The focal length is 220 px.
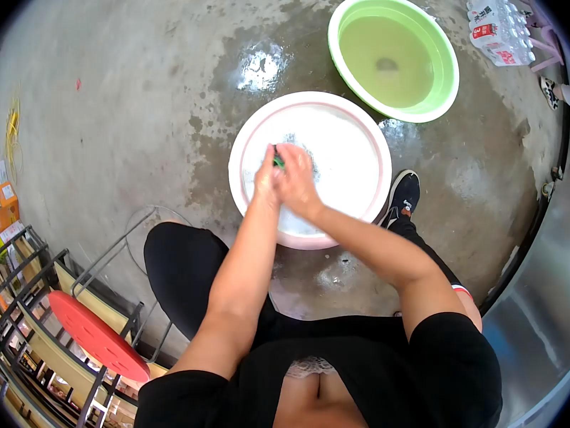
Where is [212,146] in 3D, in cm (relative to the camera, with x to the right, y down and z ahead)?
(-19.6, -18.4, 55.6)

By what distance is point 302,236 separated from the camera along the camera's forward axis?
50.6 centimetres

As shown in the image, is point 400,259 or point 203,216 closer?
point 400,259

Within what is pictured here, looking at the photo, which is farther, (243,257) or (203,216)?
(203,216)

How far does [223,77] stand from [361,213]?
497 mm

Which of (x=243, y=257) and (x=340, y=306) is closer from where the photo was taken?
(x=243, y=257)

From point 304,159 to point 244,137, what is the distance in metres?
0.13

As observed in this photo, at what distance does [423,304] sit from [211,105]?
24.74 inches

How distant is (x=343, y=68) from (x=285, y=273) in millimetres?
618

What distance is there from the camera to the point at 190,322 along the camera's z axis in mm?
397

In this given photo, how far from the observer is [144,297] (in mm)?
812

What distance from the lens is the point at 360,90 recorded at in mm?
380

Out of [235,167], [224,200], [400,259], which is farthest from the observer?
[224,200]

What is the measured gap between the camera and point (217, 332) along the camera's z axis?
0.883 ft

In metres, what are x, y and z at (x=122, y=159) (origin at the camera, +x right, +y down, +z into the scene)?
(-0.539, -0.188, 0.564)

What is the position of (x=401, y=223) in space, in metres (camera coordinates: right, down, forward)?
(0.303, 0.023, 0.512)

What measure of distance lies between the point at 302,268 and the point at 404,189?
40.7 cm

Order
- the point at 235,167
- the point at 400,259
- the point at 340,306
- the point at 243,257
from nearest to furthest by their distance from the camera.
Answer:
the point at 400,259 < the point at 243,257 < the point at 235,167 < the point at 340,306

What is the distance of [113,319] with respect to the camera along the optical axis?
677 millimetres

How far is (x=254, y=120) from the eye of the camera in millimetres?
407

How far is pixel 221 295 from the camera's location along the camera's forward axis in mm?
326

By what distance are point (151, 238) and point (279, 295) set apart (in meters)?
0.51

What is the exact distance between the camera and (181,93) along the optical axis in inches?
19.33
